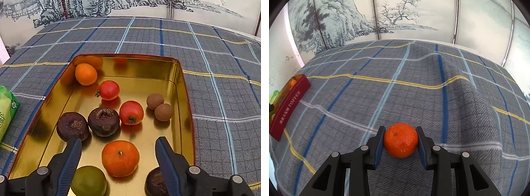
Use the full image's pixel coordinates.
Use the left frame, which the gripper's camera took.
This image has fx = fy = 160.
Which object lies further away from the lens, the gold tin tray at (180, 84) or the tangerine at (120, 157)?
gold tin tray
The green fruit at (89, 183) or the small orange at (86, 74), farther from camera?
small orange
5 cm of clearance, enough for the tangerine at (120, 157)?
Yes
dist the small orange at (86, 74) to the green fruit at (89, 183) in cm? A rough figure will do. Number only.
17
